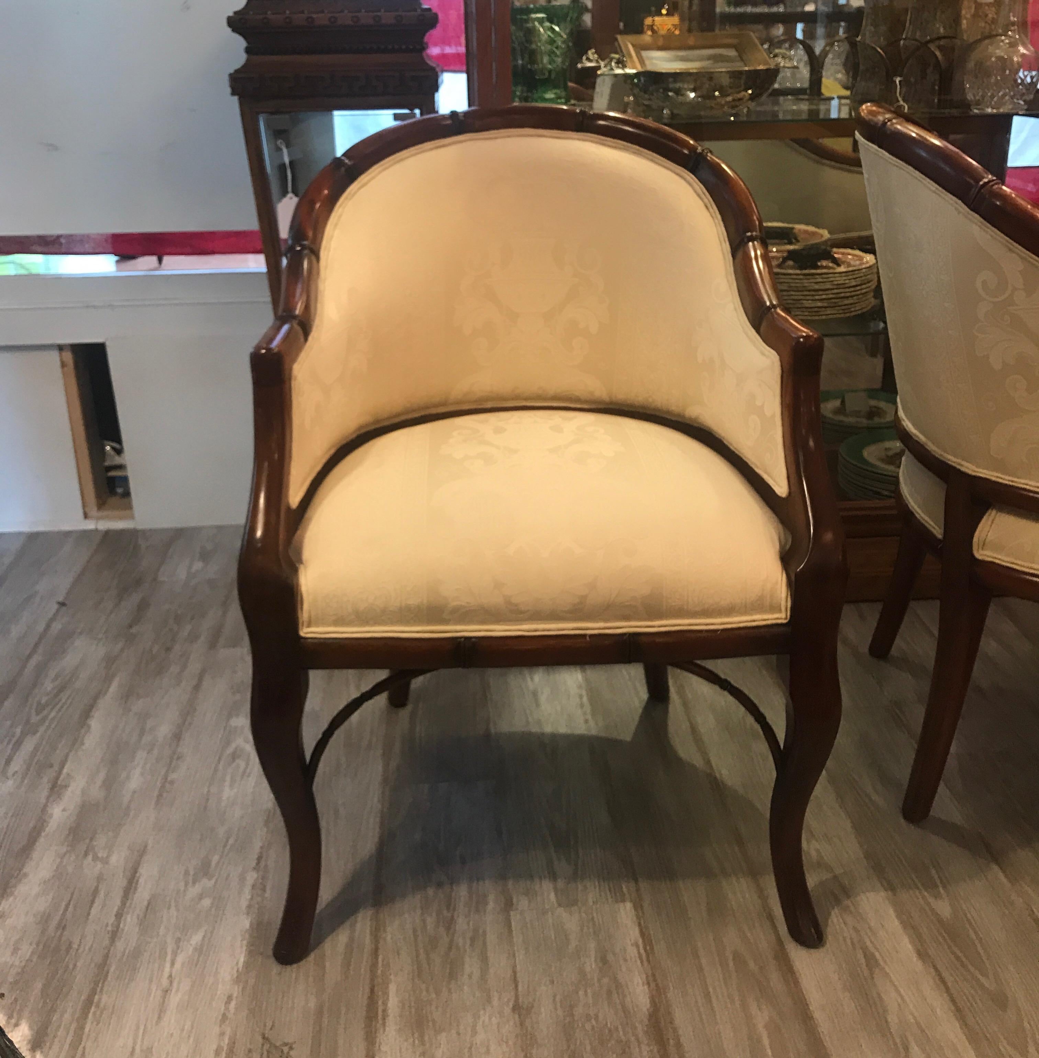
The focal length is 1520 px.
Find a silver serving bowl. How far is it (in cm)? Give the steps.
Location: (701, 91)
Edge pixels: (633, 96), (774, 83)
Size in pixels = √((774 − 633)² + (96 − 83)²) = 142 px
Real size ≈ 19.8 cm
Depth = focal length × real size ÷ size in pixels = 1520 × 19.8 ÷ 142 = 211.9 cm
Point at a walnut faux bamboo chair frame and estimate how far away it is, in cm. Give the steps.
Location: (455, 652)
Edge pixels: (245, 601), (823, 468)
Size in pixels = √((823 − 245)² + (601 − 468)²) = 593 px
Real size ≈ 60.0 cm
Depth = focal length × real size ÷ size in pixels = 1520 × 60.0 ÷ 593 = 153.8 cm
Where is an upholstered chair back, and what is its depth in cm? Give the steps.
Location: (531, 297)
Edge pixels: (320, 289), (743, 310)
Size in pixels = √((743 − 320)² + (310 − 289)²) = 424 px
Real size ≈ 49.8 cm
Depth = focal length × real size ÷ size in pixels = 1520 × 49.8 ÷ 424 = 178.5 cm
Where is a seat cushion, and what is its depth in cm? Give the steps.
Location: (538, 532)
Edge pixels: (297, 537), (784, 532)
Size in pixels = √((784 − 297)² + (537 − 532)²) = 487 px
Real size ≈ 49.1 cm
Depth = focal length × real size ÷ size in pixels = 1520 × 49.1 ÷ 487 = 153.2 cm
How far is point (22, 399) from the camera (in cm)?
255.6
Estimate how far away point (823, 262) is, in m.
2.185
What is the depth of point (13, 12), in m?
2.295
